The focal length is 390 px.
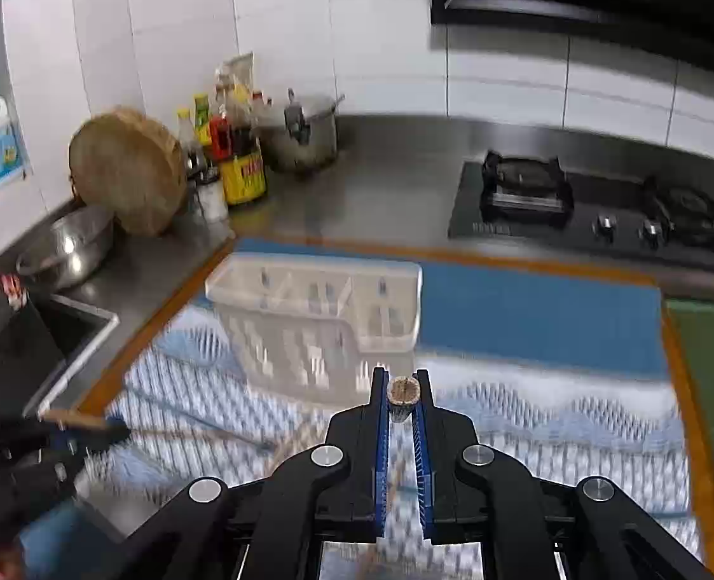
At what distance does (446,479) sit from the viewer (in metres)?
0.073

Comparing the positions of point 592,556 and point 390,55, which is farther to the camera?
point 390,55

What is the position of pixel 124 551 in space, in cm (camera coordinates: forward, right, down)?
(4.8, -4.2, 4.5)

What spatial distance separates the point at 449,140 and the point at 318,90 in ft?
1.388

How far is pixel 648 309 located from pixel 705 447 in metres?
0.211

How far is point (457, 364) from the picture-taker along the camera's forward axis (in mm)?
428

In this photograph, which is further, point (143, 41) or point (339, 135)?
point (339, 135)

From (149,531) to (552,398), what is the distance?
40.5 cm

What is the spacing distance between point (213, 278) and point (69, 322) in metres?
0.481

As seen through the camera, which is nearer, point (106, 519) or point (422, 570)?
point (422, 570)

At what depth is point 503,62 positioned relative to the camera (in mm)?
854

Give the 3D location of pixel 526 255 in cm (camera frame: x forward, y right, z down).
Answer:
(63.4, 29.4, -6.0)

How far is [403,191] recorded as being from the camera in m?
0.877

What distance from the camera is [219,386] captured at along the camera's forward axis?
434 mm

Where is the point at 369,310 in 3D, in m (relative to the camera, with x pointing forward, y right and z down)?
(0.375, 0.011, 0.020)

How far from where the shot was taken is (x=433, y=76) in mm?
943

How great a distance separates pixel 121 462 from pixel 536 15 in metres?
1.159

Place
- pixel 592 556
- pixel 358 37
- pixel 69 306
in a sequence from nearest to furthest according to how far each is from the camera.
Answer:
pixel 592 556 < pixel 69 306 < pixel 358 37

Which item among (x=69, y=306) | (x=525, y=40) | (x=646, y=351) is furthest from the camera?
(x=525, y=40)

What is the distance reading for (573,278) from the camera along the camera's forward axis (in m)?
0.486

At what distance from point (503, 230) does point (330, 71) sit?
2.339 feet

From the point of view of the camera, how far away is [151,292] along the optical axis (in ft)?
2.114

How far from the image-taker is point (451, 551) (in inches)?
10.49
